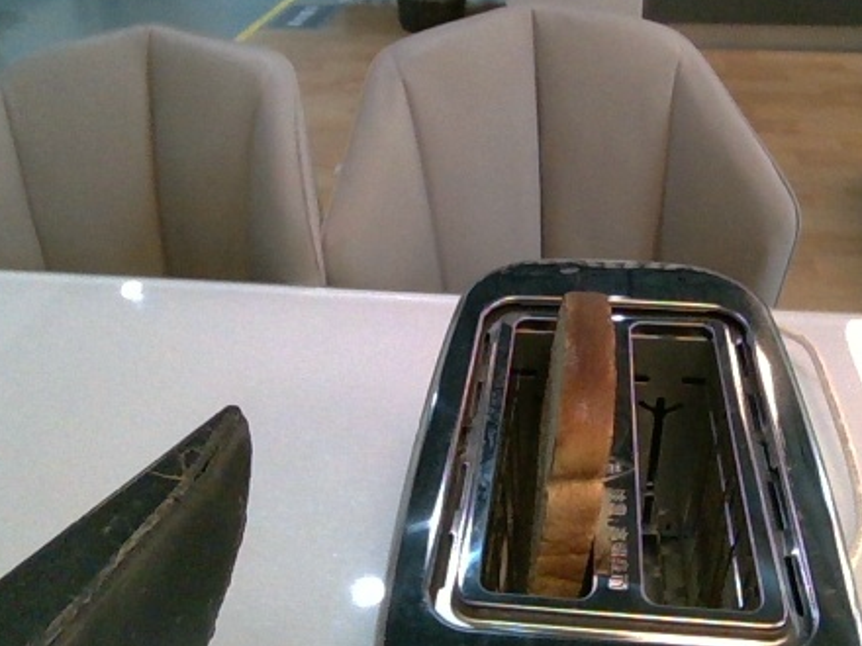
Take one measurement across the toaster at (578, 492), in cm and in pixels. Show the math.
Actual span ≈ 15.5 cm
Opposite edges: (403, 491), (828, 494)
Span in pixels = √((828 - 403)² + (494 - 491)²) = 425 px
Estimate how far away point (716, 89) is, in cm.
85.6
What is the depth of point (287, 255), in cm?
77.4
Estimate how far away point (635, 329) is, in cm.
36.6
